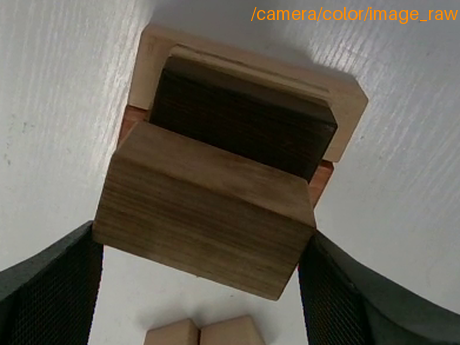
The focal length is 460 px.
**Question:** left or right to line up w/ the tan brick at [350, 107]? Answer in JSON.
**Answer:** {"result": "right"}

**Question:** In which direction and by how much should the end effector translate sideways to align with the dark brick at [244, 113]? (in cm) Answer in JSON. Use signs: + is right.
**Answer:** {"right_cm": 1.4}

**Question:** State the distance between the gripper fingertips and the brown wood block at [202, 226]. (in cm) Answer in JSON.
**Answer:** {"result_cm": 1.9}

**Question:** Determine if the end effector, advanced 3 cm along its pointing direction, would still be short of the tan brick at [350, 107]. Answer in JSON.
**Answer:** {"result": true}

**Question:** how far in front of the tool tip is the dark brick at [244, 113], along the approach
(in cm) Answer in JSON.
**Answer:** {"result_cm": 2.8}

